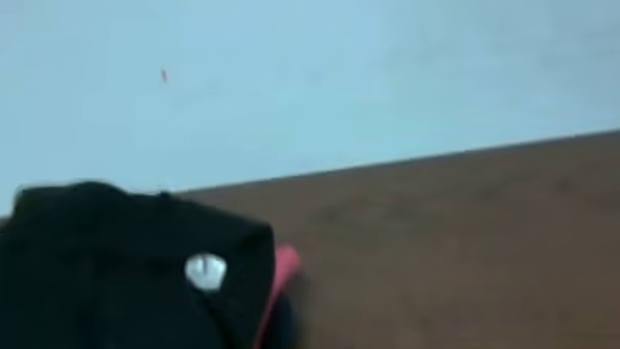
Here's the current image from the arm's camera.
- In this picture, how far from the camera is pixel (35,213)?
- Close to 429 millimetres.
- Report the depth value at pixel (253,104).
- Approximately 705 millimetres.
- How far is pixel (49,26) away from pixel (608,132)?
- approx 700 millimetres
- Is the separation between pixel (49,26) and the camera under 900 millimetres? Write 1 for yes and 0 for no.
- 1
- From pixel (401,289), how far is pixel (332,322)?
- Around 78 millimetres, point to point.
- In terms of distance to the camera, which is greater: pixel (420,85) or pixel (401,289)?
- Pixel (420,85), it's more distant.
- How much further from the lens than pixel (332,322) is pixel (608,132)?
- Depth difference is 171 millimetres.
